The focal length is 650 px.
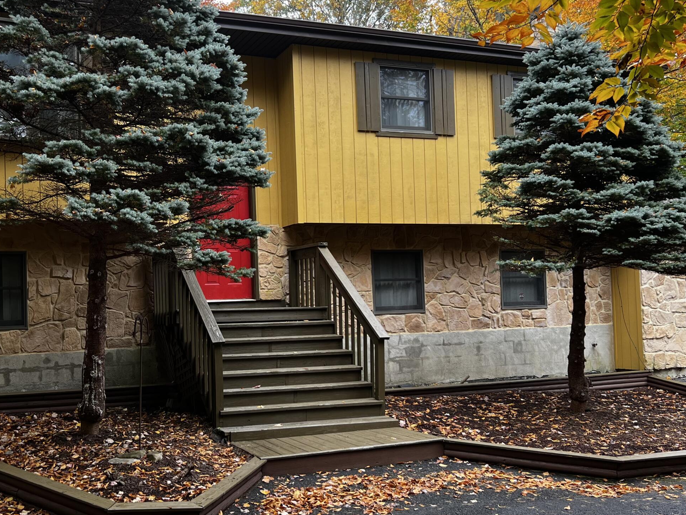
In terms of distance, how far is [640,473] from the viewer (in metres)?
6.38

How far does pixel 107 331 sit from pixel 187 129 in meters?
3.98

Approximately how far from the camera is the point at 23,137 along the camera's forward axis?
641 cm

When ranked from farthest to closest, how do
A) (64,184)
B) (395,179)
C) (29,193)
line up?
1. (395,179)
2. (29,193)
3. (64,184)

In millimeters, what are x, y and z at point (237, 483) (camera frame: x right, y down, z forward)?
(-867, 1863, 5282)

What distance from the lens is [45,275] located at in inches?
337

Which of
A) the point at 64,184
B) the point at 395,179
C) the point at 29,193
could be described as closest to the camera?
the point at 64,184

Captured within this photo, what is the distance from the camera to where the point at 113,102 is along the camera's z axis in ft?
19.4

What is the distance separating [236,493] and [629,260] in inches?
228

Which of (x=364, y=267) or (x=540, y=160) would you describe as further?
(x=364, y=267)

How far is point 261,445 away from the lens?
6.54m

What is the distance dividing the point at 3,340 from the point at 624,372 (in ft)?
31.6

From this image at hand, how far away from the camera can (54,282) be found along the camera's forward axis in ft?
28.2

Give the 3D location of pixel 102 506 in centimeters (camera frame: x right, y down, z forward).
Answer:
(-167, 173, 437)

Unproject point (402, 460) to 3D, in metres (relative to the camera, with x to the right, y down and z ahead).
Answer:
(0.60, 2.06, 6.65)

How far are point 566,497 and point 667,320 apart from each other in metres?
6.99

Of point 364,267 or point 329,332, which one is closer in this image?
point 329,332

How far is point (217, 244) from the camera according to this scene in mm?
9645

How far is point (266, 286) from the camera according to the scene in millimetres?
9788

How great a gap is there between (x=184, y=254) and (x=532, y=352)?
6.59 m

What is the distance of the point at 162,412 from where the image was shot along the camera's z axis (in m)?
7.85

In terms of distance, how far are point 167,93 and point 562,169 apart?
16.8 ft

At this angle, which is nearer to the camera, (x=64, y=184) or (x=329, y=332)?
(x=64, y=184)
